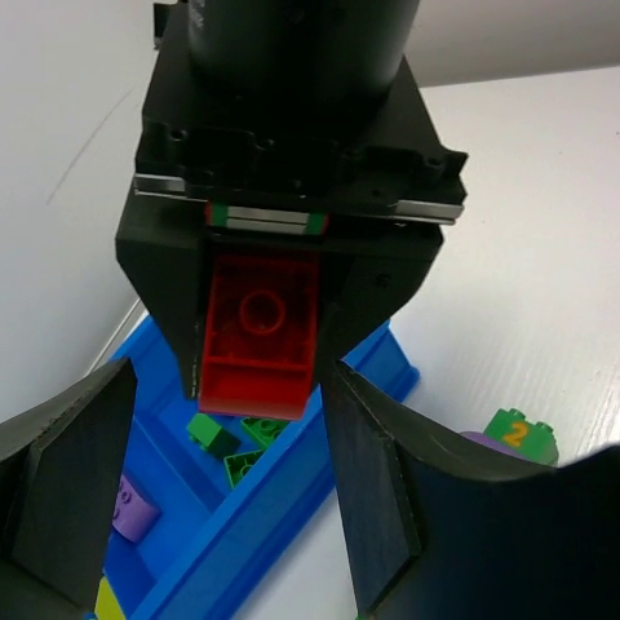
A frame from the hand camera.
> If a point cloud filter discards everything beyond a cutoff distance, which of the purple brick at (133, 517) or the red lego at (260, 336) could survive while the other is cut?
the red lego
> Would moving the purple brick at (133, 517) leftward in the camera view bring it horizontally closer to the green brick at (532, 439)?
no
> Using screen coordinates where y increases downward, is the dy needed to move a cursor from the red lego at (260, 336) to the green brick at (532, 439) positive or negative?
positive
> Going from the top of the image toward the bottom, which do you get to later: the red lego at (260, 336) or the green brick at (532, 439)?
the green brick
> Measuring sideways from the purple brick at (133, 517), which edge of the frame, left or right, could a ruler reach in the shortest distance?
left
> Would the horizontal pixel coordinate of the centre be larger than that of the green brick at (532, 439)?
no
